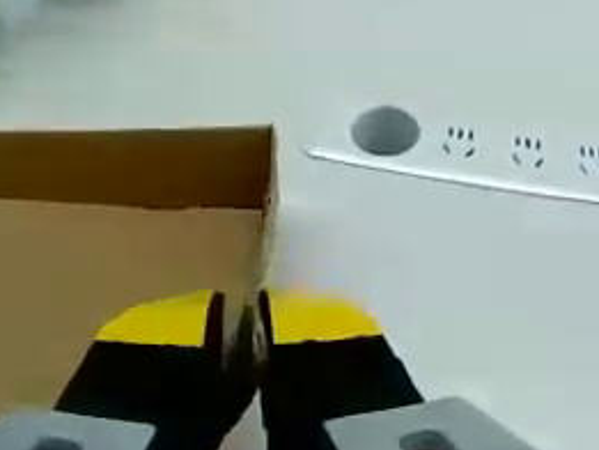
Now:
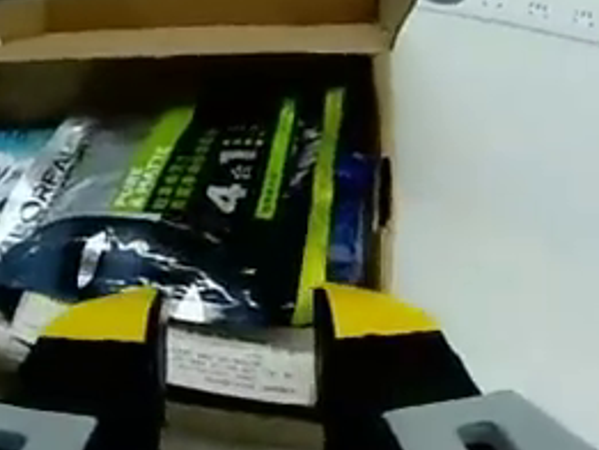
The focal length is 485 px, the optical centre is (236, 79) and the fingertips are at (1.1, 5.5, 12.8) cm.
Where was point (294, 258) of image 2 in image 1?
out of view
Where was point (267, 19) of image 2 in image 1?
[111, 192]
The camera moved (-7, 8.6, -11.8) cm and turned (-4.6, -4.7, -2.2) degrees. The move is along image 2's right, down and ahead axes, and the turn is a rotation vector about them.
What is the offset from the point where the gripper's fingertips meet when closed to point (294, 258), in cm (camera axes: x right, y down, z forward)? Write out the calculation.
Same point in image 1: out of view, so can't triangulate
Depth by eye: about 15.5 cm
Right of the camera: about 2.0 cm
Down from the camera: about 6.1 cm
Offset = (right, down, depth) - fingertips = (2.0, 6.1, 15.5) - (1.1, 5.5, 12.8) = (0.9, 0.6, 2.7) cm
Between the fingers? no
